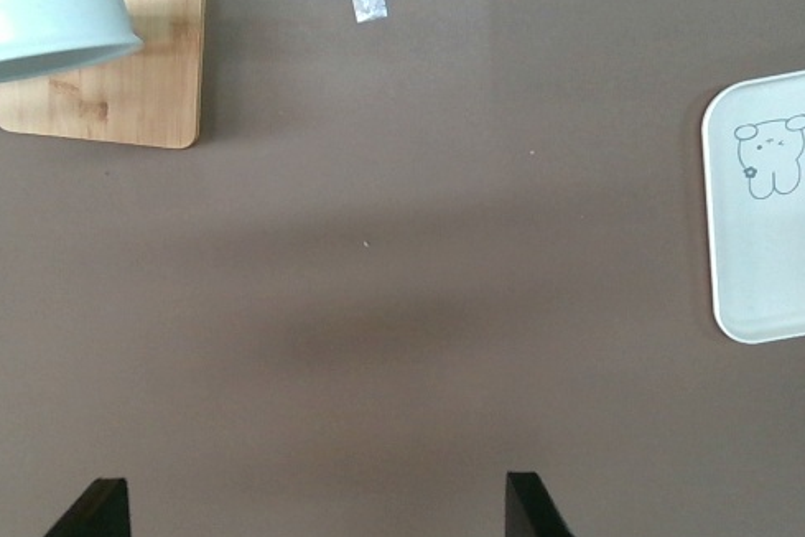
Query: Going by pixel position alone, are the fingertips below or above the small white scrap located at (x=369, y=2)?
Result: The fingertips appear below the small white scrap located at (x=369, y=2) in the frame.
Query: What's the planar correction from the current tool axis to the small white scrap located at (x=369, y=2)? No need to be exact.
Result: Correction is 2 cm right and 22 cm up.
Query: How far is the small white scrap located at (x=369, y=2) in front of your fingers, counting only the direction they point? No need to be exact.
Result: 34 cm or so.
